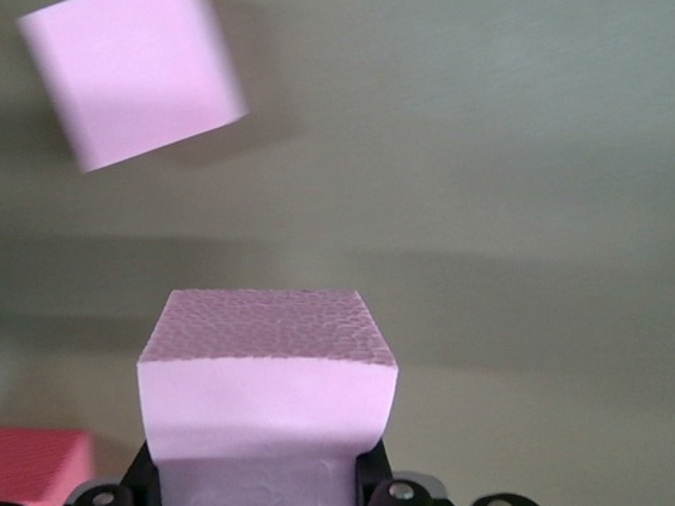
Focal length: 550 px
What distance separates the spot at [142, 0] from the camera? 202 millimetres
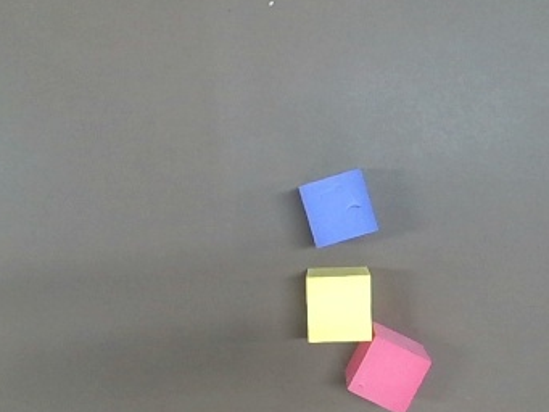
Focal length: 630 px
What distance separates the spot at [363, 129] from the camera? 620 millimetres
